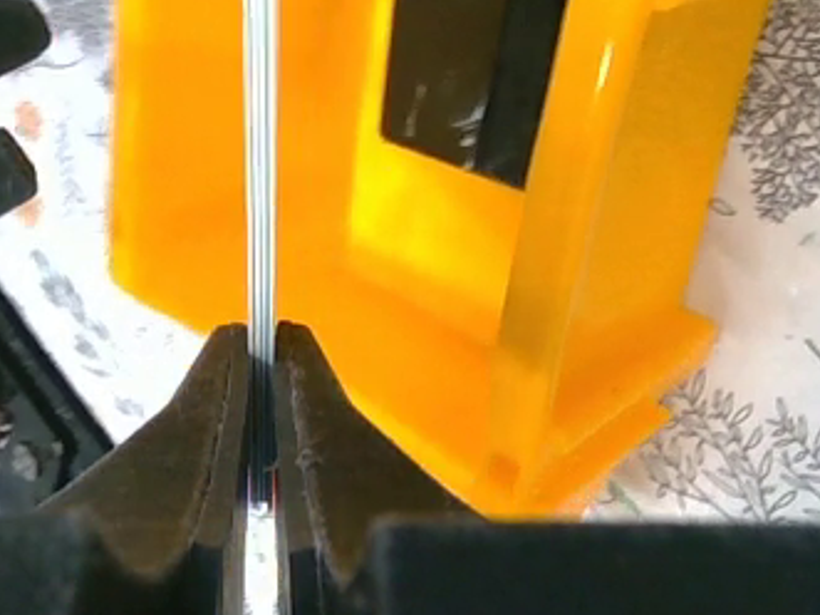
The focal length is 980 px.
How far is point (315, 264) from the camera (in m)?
0.280
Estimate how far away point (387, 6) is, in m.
0.256
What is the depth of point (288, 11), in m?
0.241
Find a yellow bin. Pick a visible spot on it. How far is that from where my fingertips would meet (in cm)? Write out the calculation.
Where the fingertips would meet: pixel (264, 345), depth ≈ 14.9 cm
Yellow bin: pixel (506, 328), depth ≈ 15.7 cm
Ahead = object depth - fingertip depth = 15.7 - 14.9 = 0.8 cm
Right of the fingertips ≈ 3.9 cm
Down from the fingertips ≈ -0.2 cm
Straight-line distance = √(ahead² + right² + down²) = √(0.8² + 3.9² + (-0.2)²) = 4.0 cm
